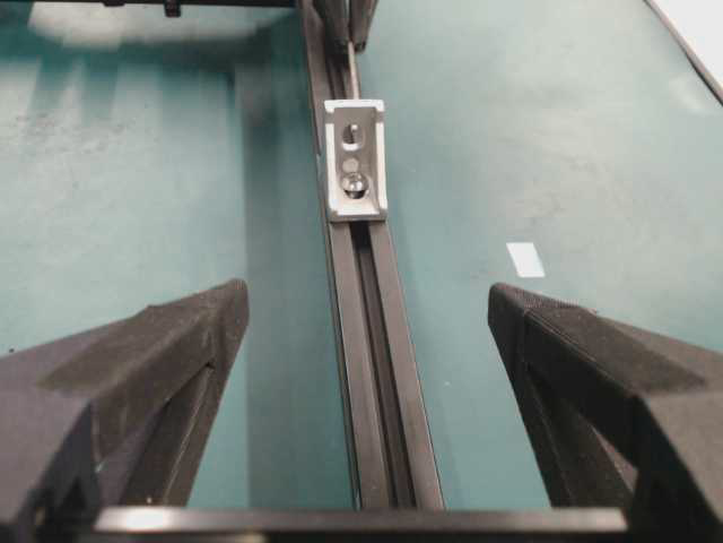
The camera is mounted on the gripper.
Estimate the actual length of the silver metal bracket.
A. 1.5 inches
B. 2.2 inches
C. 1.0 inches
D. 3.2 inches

A

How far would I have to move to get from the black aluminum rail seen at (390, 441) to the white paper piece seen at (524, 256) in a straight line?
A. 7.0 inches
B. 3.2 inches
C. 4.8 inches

C

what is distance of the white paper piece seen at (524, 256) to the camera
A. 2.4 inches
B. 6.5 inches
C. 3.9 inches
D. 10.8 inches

D

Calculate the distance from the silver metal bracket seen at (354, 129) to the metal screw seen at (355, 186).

0.7 inches

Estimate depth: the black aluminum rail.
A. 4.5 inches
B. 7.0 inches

B

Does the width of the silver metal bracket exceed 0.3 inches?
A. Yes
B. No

A

